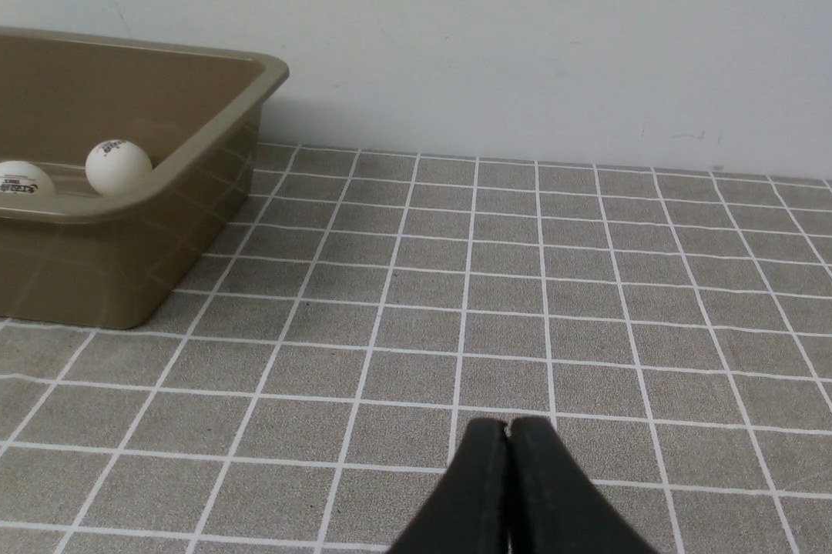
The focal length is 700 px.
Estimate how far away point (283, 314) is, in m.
0.40
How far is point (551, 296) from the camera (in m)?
0.43
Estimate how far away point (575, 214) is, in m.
0.51
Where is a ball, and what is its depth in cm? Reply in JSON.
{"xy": [117, 164], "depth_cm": 46.6}
